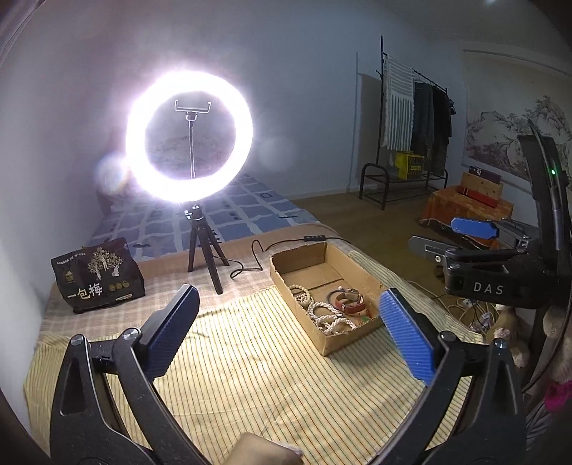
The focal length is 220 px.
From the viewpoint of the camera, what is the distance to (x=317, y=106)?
179.1 centimetres

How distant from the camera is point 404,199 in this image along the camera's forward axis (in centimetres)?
214.5

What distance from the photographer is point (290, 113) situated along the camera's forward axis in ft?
5.64

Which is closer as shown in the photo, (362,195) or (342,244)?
(342,244)

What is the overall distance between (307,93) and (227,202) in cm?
132.1

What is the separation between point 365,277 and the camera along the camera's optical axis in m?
0.46

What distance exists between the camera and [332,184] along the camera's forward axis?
221.1 cm

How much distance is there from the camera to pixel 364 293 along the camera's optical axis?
458 millimetres

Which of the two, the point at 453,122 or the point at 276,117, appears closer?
the point at 276,117

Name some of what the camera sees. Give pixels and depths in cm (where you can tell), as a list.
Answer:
- open cardboard box (344, 266): 51.8 cm
- dark snack bag (98, 275)
- black tripod (204, 243): 47.1 cm

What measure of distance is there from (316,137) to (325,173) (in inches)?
14.75

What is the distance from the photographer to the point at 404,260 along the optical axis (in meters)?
1.18

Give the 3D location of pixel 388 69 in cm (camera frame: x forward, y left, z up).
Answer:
(146.9, -91.6, 142.3)

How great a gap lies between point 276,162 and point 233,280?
1.50 meters

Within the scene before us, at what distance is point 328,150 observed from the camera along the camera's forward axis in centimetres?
202.7

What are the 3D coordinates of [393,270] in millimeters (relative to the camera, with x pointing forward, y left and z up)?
(1092, -582, -242)

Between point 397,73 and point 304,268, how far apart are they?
2077 millimetres

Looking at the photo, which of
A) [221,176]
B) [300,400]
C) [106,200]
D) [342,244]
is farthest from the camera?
[106,200]
